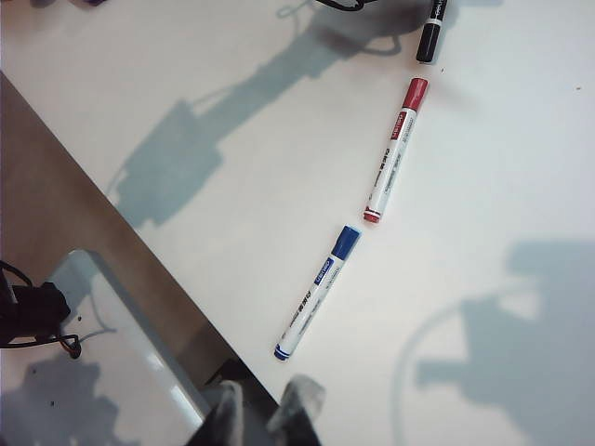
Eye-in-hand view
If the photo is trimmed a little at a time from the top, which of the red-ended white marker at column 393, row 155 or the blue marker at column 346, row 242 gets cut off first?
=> the red-ended white marker
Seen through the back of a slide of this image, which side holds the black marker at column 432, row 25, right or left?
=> left
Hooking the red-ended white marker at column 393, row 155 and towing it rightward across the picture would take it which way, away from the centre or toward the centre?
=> away from the centre
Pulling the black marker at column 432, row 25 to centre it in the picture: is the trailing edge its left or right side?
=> right
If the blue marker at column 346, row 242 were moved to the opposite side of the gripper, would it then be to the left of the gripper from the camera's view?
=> yes
